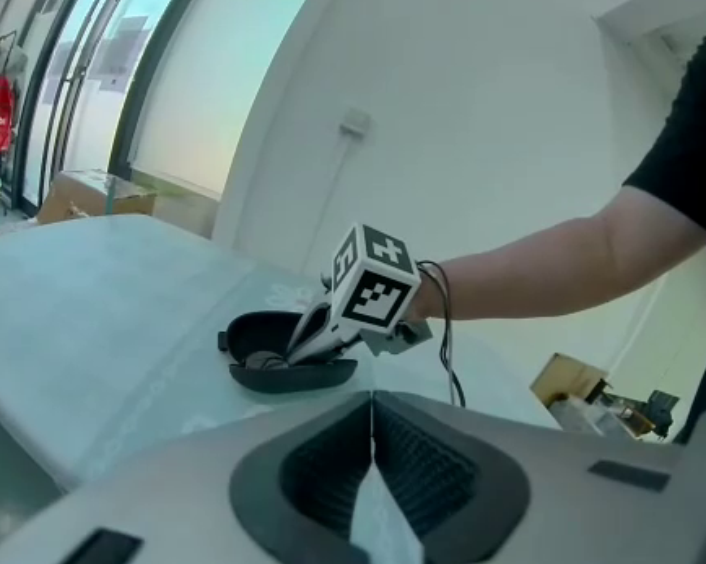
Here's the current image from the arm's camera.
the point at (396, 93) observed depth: 717 millimeters
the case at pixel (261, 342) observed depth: 334 millimeters
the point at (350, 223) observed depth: 869 millimeters
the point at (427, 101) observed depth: 717 millimeters
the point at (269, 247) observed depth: 913 millimeters
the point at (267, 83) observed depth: 711 millimeters
